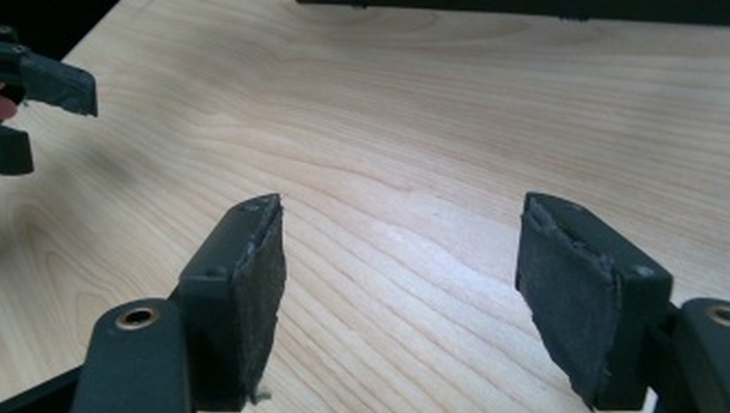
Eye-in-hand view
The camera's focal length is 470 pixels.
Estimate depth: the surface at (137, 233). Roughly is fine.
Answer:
10 inches
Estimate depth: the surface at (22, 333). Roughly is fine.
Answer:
10 inches
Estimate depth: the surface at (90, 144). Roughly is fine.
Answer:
14 inches
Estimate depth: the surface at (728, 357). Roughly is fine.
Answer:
2 inches
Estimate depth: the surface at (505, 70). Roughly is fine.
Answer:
8 inches
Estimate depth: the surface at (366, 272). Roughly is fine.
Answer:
7 inches
